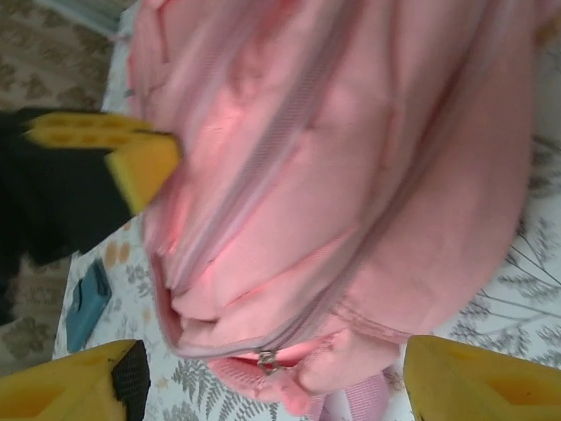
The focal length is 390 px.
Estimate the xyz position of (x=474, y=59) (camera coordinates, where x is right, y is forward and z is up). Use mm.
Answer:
(88, 177, 68)

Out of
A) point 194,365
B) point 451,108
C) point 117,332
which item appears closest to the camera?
point 451,108

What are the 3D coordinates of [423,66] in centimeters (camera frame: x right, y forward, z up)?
(5.7, 15.7, 5.8)

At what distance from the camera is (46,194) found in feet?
0.536

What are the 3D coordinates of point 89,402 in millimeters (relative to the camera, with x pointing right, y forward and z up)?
(-33, 66, -33)

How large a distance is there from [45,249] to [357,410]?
18.6cm

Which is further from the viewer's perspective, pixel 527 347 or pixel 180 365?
pixel 180 365

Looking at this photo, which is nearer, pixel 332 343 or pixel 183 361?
pixel 332 343

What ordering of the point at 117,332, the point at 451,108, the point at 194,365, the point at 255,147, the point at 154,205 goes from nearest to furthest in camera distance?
the point at 255,147 → the point at 451,108 → the point at 154,205 → the point at 194,365 → the point at 117,332

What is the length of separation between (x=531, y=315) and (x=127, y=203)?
204 mm

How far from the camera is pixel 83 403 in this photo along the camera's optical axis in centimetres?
6.4

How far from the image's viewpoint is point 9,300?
159mm

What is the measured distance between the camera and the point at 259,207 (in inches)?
6.39

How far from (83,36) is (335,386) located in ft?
2.578

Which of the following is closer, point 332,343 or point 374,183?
point 374,183

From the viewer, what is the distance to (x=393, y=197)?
6.73 inches

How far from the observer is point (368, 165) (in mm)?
155

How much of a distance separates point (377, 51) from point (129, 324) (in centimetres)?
42.3

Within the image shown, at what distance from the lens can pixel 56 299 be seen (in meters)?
0.680

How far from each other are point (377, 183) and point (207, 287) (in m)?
0.102

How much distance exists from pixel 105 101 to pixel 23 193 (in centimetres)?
56.5

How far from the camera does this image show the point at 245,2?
0.171 m

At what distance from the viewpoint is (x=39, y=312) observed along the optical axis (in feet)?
2.165
